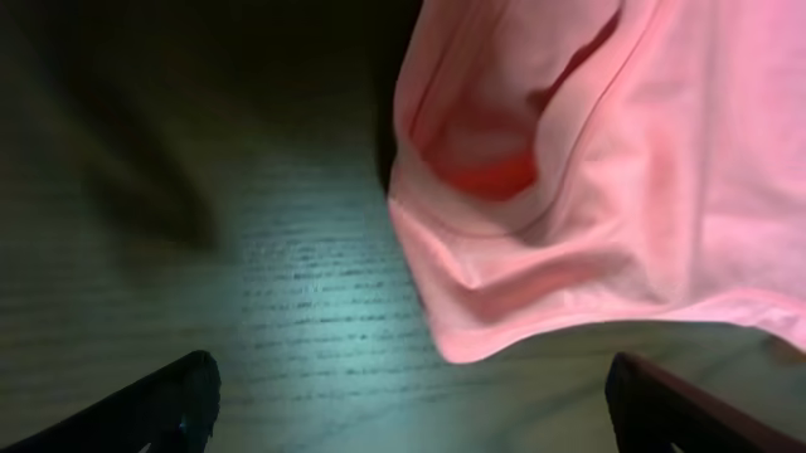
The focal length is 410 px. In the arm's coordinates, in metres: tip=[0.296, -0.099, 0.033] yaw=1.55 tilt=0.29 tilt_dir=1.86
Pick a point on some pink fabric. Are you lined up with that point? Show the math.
Pink fabric: at (597, 199)
Where the gripper would land: (366, 281)
Error right in the picture ≈ 0.081 m
Error up in the picture ≈ 0.025 m
Picture right, in the arm's axes = (cos(yaw), sin(yaw)) = (cos(1.55), sin(1.55)) = (0.021, 1.000)
Picture up, in the arm's axes = (-sin(yaw), cos(yaw)) = (-1.000, 0.021)
Move = error right * picture right + error up * picture up = 0.081 * (0.021, 1.000) + 0.025 * (-1.000, 0.021) = (-0.023, 0.082) m
New position = tip + move = (0.296, -0.099) + (-0.023, 0.082) = (0.273, -0.017) m
Length of the move = sqrt((-0.023)^2 + 0.082^2) = 0.085 m
Lined up (within 0.02 m)? 0.085 >= 0.02, so no
